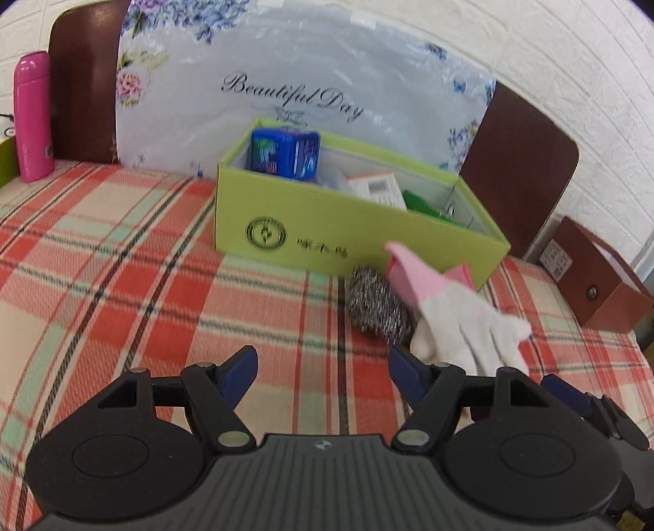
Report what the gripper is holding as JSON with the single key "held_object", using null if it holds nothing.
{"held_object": null}

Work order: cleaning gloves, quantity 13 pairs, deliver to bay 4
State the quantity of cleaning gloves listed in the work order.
13 pairs

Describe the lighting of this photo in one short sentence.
The scene is brightly and fairly evenly lit.

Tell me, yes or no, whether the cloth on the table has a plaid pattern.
Yes, it's plaid.

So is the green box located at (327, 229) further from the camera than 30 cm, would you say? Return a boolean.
false

